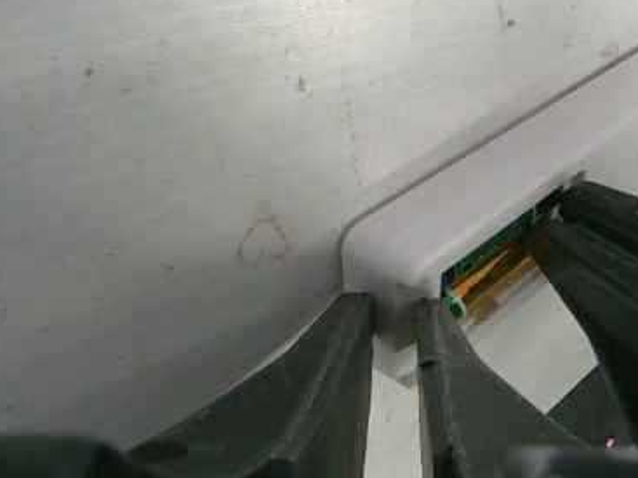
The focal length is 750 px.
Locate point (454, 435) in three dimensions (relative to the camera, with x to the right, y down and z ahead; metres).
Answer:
(0.014, 0.020, 0.078)

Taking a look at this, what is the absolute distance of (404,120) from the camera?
14.9 cm

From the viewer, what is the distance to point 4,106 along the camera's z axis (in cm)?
9.4

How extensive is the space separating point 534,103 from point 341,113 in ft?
0.228

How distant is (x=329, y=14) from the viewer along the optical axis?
0.123 metres

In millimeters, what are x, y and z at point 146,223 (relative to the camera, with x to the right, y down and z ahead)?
(-25, -2, 116)

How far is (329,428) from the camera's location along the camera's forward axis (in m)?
0.093

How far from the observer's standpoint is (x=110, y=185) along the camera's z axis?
0.356 ft

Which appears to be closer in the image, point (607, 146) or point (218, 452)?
point (218, 452)

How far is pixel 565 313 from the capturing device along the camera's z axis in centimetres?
26.4

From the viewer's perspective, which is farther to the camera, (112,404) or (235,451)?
(112,404)

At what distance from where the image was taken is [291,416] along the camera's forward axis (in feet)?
0.284

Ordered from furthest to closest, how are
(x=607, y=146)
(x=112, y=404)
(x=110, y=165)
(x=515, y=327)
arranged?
(x=515, y=327) → (x=607, y=146) → (x=112, y=404) → (x=110, y=165)

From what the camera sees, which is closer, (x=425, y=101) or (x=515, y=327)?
(x=425, y=101)

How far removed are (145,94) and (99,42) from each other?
10mm

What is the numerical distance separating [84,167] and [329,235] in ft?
0.181

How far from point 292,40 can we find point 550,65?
86 mm

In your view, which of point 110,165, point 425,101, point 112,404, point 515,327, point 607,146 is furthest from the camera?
point 515,327

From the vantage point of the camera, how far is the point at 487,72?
16.2 cm

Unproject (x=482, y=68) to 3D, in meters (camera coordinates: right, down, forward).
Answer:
(0.036, -0.037, 0.160)

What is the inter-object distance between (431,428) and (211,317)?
0.197 feet

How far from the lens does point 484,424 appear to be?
0.081 m

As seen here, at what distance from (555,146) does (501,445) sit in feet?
0.354
